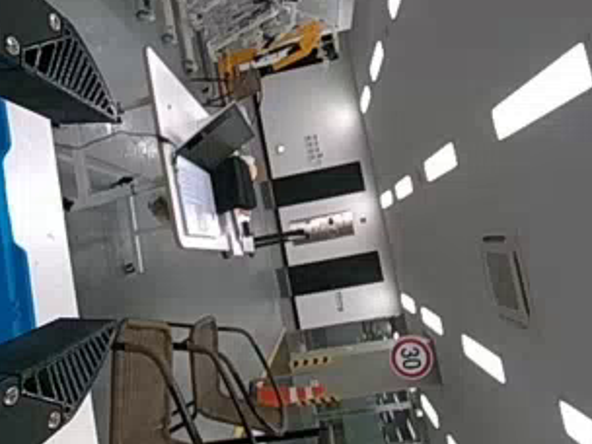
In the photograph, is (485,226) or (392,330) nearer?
(485,226)

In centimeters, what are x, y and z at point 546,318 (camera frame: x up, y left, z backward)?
(-78.3, -202.1, -358.5)

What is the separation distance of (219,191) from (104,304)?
95.9 centimetres

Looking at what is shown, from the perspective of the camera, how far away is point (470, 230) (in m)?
4.882

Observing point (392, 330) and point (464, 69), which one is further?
point (392, 330)

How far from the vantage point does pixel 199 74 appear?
4826 mm

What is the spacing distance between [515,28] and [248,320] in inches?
161.89

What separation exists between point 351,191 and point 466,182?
4.381m

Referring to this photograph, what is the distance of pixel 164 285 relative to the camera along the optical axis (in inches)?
113.89

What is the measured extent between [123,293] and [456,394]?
596.2 centimetres

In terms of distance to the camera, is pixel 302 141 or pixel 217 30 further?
pixel 302 141

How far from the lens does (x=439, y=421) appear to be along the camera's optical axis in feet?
26.826

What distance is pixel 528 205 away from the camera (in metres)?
3.514

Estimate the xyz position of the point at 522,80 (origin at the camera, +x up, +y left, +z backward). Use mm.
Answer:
(1049, -1671, -3241)

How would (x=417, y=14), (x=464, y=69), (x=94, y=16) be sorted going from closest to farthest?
1. (x=94, y=16)
2. (x=464, y=69)
3. (x=417, y=14)

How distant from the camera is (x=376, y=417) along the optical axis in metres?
9.694

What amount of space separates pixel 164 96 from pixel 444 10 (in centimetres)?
403.5

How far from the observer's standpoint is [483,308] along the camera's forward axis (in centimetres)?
489.1

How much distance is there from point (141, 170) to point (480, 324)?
13.964ft

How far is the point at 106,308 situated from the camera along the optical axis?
79.42 inches

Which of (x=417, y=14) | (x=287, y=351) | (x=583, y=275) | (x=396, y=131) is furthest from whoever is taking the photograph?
(x=287, y=351)

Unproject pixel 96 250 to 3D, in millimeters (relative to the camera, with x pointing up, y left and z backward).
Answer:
(-141, 993, -2027)

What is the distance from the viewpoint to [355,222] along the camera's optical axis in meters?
9.166
